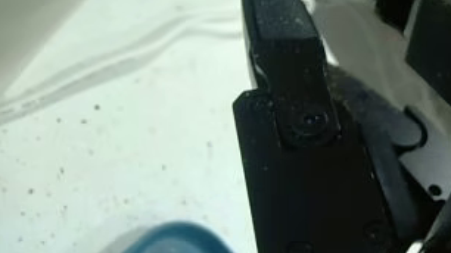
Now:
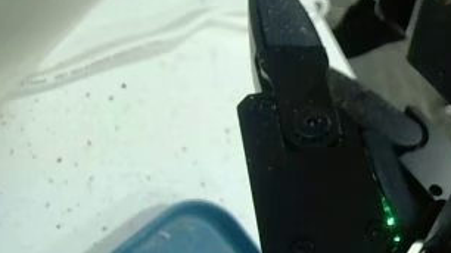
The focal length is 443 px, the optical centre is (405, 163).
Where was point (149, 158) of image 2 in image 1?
[126, 180]
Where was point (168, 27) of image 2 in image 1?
[143, 40]
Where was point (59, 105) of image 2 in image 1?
[28, 133]
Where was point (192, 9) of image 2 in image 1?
[168, 19]
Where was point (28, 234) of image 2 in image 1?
out of view
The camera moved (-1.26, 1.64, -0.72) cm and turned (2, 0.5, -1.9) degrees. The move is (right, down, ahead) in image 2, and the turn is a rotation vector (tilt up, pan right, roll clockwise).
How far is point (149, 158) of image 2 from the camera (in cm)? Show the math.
In image 1: (126, 180)
Lens distortion: small
With the camera's turn undone = (126, 180) rotated by (-2, -0.5, 1.9) degrees = (119, 186)
Shift in x = 119 - 149 = -30 px
Pixels from centre = 119 - 405 = -286 px
Depth = (focal length * move right - pixels from centre * move ahead) / shift = (443 * (-1.26) - (-286) * (-0.72)) / (-30) = (-558.18 - 205.92) / (-30) = -764.1 / (-30) = 25.5 cm
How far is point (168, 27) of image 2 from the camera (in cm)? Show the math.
In image 1: (143, 40)
Lens distortion: small
With the camera's turn undone = (143, 40) rotated by (-2, -0.5, 1.9) degrees = (144, 47)
Shift in x = 144 - 168 = -24 px
Pixels from centre = 144 - 405 = -261 px
Depth = (focal length * move right - pixels from centre * move ahead) / shift = (443 * (-1.26) - (-261) * (-0.72)) / (-24) = (-558.18 - 187.92) / (-24) = -746.1 / (-24) = 31.1 cm
